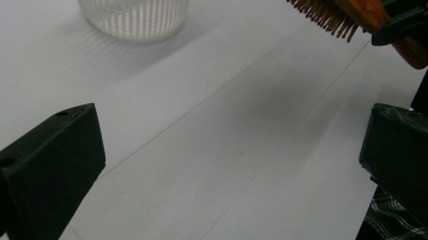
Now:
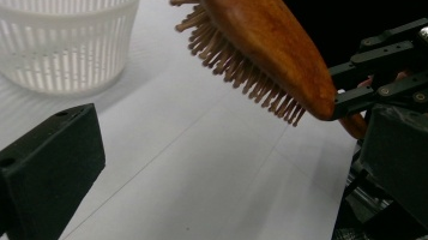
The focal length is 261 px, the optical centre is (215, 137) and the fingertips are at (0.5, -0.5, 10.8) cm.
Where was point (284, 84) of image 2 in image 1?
out of view
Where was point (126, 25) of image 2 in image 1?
out of view
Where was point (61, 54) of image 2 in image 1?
[132, 9]
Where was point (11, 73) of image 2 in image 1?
[97, 23]
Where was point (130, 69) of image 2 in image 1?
[189, 21]
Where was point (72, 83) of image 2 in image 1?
[142, 32]
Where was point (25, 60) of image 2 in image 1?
[105, 13]
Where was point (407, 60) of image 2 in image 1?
out of view
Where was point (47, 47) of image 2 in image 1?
[121, 3]
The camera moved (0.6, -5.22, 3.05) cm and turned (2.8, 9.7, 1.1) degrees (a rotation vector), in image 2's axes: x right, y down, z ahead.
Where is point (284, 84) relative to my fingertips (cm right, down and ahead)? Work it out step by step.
Match in image 1: out of view, so can't triangulate
Depth: about 14.7 cm
Right of the camera = (x - centre x) * depth / focal length = (284 - 215) * 14.7 / 261 = 3.9 cm
Down from the camera = (y - centre y) * depth / focal length = (84 - 137) * 14.7 / 261 = -3.0 cm
Offset = (right, down, depth) - fingertips = (3.9, -3.0, 14.7) - (0.5, -0.5, 10.8) = (3.4, -2.5, 3.9) cm
Between the fingers? no
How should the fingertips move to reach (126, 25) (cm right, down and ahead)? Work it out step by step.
Match in image 1: out of view, so can't triangulate
Depth: about 23.8 cm
Right of the camera = (x - centre x) * depth / focal length = (126 - 215) * 23.8 / 261 = -8.1 cm
Down from the camera = (y - centre y) * depth / focal length = (25 - 137) * 23.8 / 261 = -10.2 cm
Offset = (right, down, depth) - fingertips = (-8.1, -10.2, 23.8) - (0.5, -0.5, 10.8) = (-8.6, -9.7, 13.0) cm
Between the fingers? no
